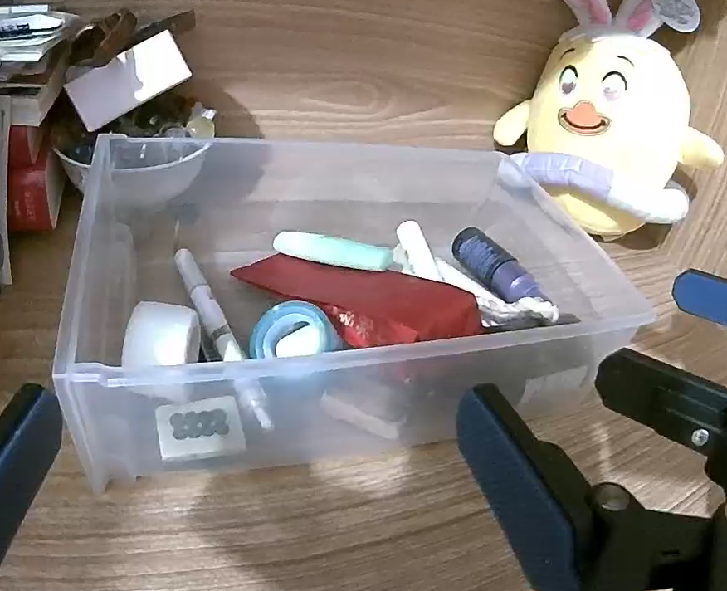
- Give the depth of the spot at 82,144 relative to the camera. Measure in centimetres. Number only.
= 26.2
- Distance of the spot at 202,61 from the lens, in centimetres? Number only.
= 33.2
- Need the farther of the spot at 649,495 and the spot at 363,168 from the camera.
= spot at 363,168
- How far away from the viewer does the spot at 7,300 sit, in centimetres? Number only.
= 23.0
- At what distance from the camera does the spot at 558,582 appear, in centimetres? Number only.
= 7.0
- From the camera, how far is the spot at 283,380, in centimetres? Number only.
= 15.7
